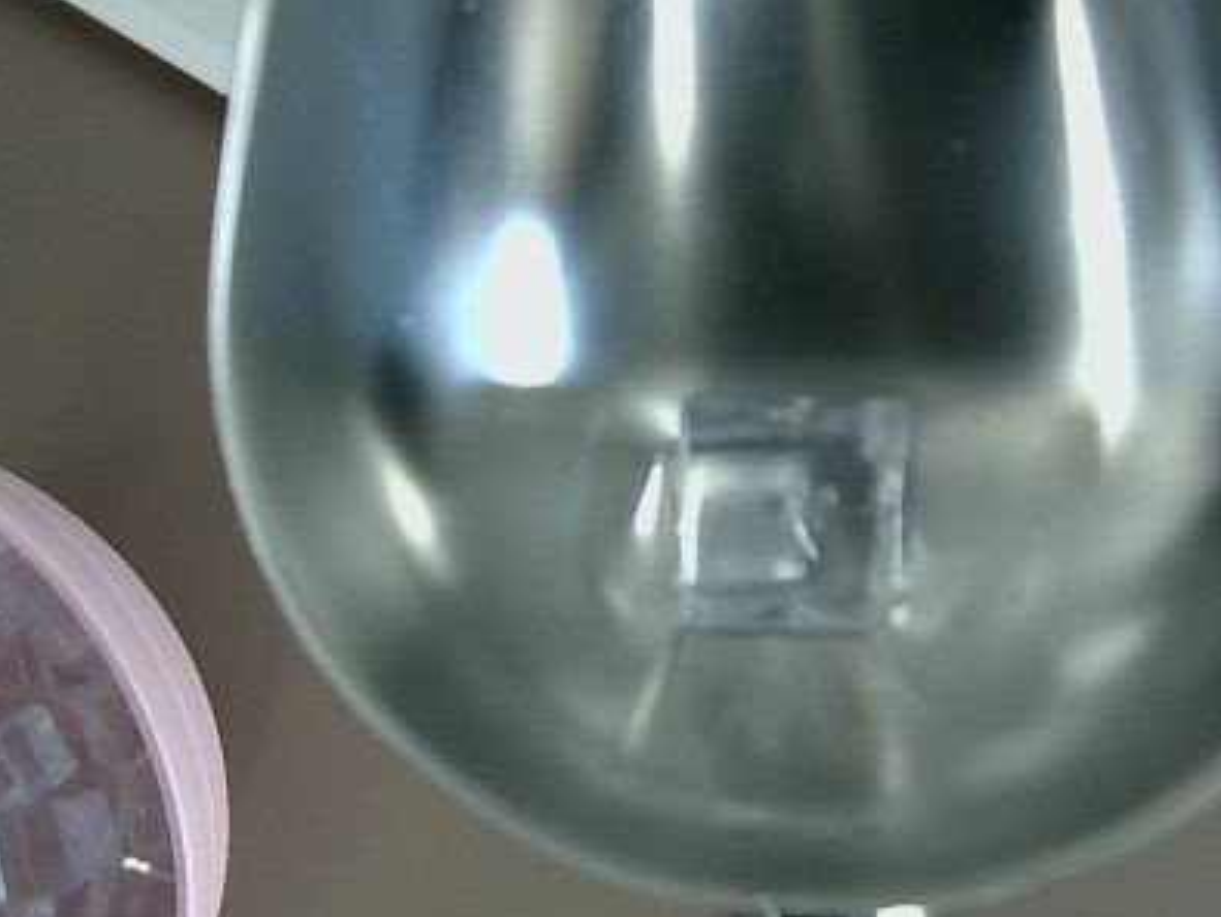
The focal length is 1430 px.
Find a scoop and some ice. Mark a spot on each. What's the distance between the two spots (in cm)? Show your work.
Scoop: pixel (841, 314), depth ≈ 13.4 cm
Ice: pixel (791, 484), depth ≈ 12.9 cm
Offset across the image ≈ 1.7 cm
Depth offset = 13.4 − 12.9 = 0.5 cm
Distance = √(offset across the image² + depth offset²) = √(1.7² + 0.5²) = 1.8 cm
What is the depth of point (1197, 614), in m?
0.132
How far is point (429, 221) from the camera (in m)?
0.136
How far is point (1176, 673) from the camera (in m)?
0.130
